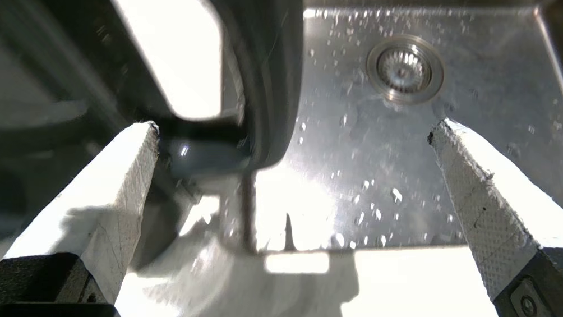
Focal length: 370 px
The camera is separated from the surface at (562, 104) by 54.4cm.
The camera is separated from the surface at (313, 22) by 56.8cm.
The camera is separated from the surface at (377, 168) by 50.6cm.
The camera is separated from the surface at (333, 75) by 54.5cm.
